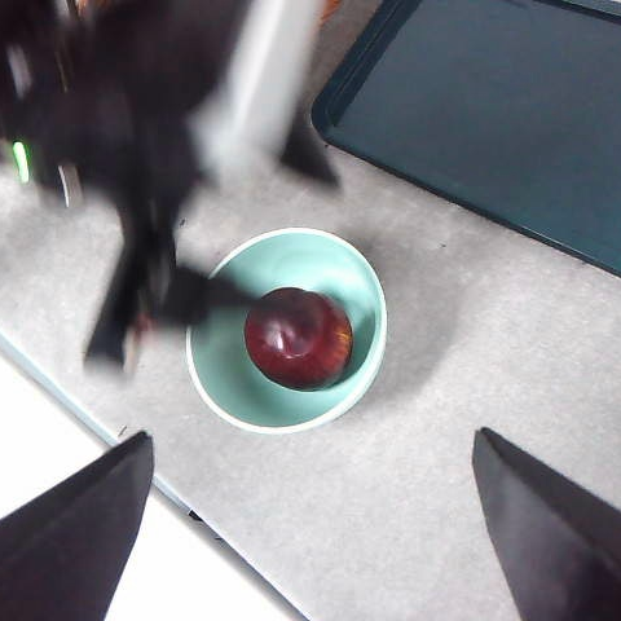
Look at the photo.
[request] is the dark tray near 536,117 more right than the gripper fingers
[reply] Yes
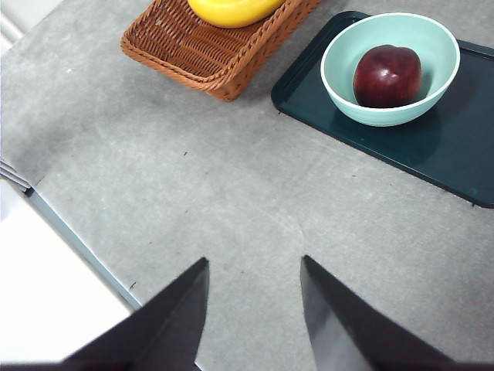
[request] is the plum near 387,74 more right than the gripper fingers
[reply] Yes
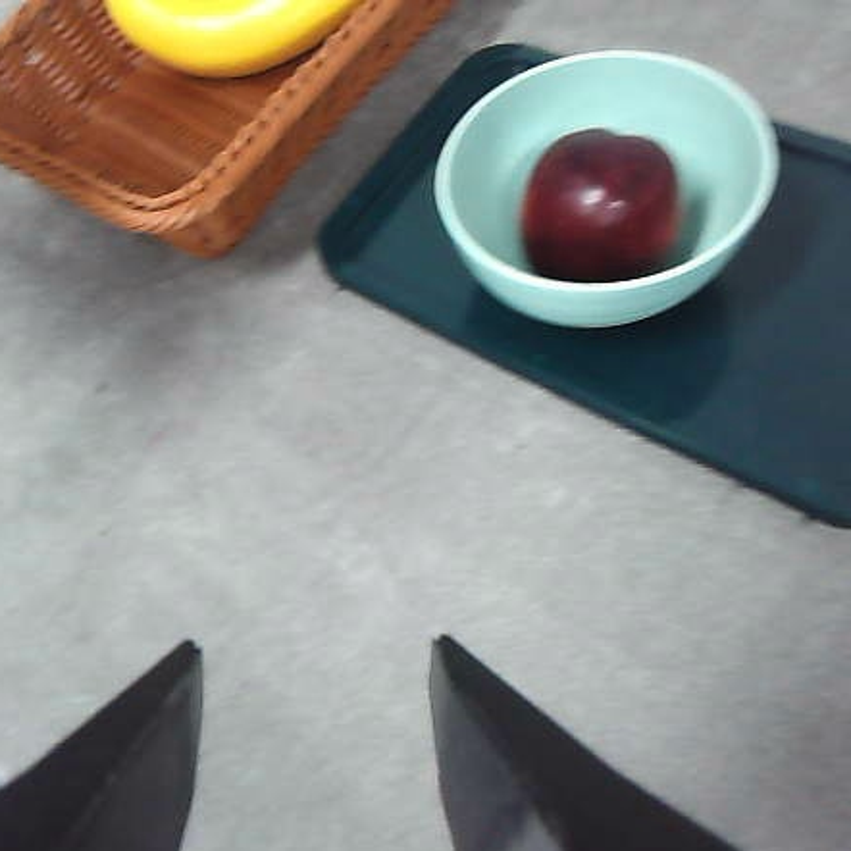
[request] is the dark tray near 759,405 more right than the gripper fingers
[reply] Yes
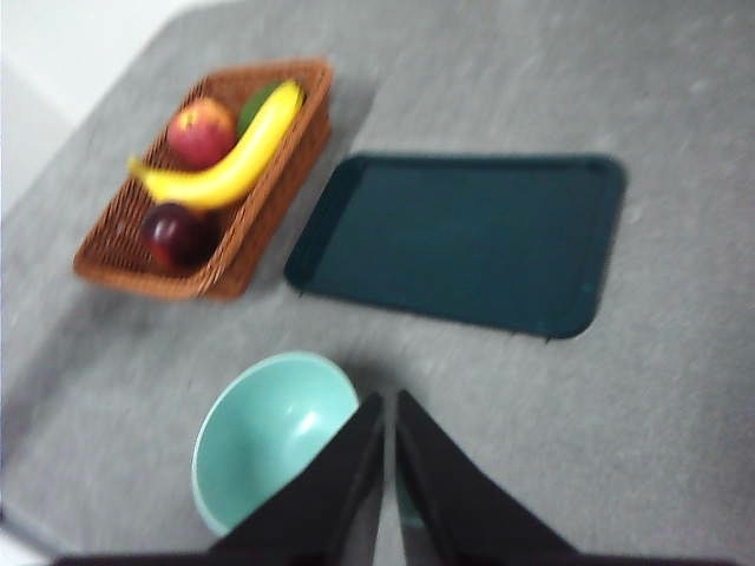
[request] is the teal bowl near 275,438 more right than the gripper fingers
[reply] No
